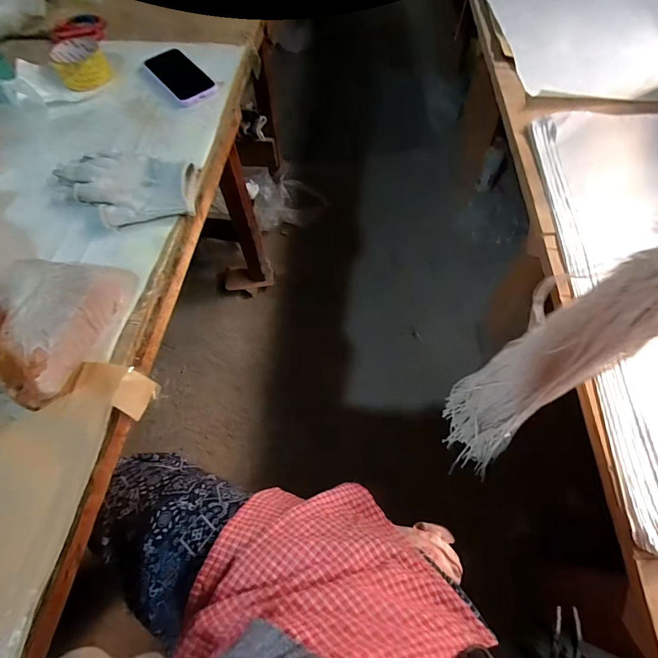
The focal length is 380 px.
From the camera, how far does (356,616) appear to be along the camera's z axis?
0.965 ft

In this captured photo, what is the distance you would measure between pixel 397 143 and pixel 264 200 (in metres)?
0.78

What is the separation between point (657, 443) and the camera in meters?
0.49

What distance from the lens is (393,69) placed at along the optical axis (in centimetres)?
164.7

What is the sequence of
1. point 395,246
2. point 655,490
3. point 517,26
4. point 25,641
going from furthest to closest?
point 395,246 → point 517,26 → point 655,490 → point 25,641

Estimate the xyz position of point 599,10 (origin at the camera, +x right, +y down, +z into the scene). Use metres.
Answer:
(0.705, -0.831, 0.997)

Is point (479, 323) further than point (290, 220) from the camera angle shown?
No

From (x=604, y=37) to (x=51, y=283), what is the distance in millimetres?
1327

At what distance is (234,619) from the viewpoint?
1.042 feet

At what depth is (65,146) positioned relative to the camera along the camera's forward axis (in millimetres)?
580

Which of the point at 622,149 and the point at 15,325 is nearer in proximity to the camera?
the point at 15,325

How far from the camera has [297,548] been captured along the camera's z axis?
36.1 cm

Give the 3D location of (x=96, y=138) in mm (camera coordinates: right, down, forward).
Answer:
(-362, -296, 593)

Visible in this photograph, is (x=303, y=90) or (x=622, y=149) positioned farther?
(x=303, y=90)

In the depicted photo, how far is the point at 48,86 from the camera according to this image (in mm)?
631

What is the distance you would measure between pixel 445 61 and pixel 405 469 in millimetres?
1708

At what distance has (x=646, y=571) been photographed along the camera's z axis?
43.5cm

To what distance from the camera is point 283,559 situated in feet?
1.17

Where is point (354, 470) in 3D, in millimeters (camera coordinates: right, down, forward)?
(71, 387, 1045)

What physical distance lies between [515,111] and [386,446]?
2.823 feet

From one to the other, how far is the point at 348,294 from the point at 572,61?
823mm

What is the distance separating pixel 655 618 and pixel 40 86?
1.10 metres

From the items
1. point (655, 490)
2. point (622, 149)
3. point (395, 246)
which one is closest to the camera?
point (655, 490)
